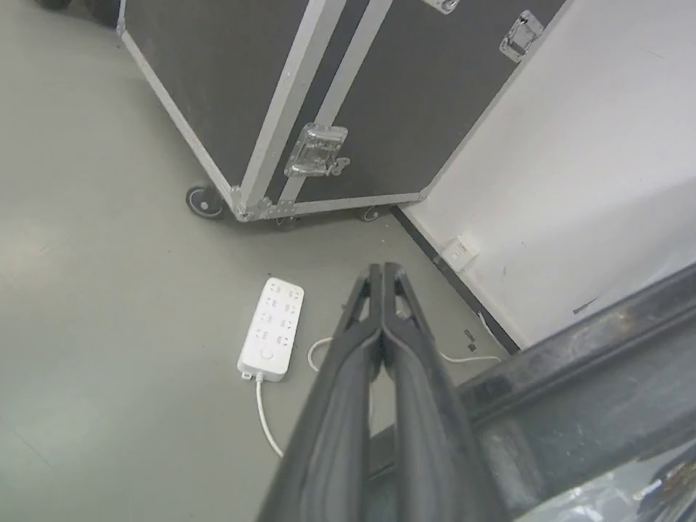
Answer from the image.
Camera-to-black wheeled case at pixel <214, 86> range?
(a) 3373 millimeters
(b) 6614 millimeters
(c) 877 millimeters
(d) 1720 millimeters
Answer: c
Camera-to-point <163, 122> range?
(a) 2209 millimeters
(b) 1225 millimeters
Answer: b
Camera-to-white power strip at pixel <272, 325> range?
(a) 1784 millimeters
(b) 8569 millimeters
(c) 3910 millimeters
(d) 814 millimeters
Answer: d
